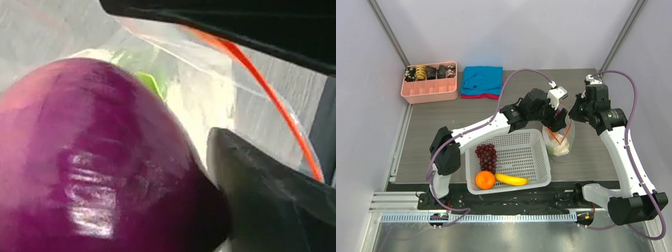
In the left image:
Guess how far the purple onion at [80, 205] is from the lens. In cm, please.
10.0 cm
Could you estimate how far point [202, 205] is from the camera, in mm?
121 mm
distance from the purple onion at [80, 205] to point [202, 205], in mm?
34 mm
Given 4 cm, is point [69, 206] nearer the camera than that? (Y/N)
N
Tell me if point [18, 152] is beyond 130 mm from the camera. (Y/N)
N
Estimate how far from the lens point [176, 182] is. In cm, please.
11.5 cm
